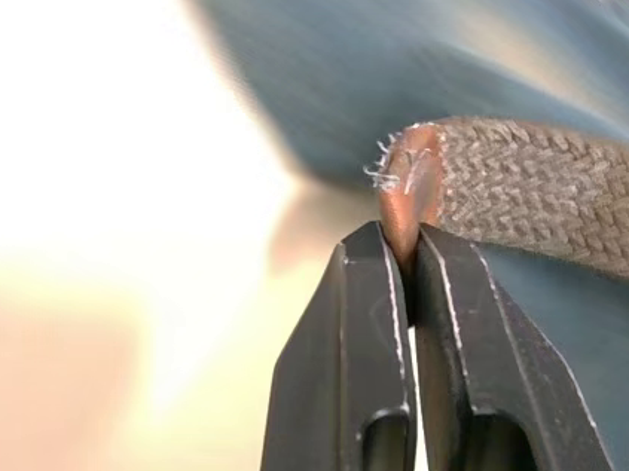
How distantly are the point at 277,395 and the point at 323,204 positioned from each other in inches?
2.72

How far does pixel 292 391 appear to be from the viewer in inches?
2.46

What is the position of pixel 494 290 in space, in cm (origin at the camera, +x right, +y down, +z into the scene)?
(2.3, 0.7, 7.5)

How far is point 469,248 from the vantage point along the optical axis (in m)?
0.083

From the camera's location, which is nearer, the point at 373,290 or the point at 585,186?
the point at 373,290

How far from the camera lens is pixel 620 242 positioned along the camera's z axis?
12.6 cm

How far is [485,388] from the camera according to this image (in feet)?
0.207

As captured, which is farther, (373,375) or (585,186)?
(585,186)

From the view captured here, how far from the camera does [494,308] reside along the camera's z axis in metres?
0.072

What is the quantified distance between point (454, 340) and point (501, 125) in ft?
0.213

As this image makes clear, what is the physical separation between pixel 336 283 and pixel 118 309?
0.048m

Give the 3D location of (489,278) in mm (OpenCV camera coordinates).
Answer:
(23, 6, 77)

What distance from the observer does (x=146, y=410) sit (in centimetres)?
10.0

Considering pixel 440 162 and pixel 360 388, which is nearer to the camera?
pixel 360 388

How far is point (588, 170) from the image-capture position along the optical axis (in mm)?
123

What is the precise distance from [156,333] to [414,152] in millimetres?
55

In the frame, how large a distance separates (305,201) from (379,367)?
0.071 meters

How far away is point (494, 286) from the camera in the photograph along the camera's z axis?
0.250 feet

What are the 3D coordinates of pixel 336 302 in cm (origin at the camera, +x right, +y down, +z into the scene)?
(0.3, 0.8, 7.0)

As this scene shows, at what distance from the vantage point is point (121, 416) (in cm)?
9.9
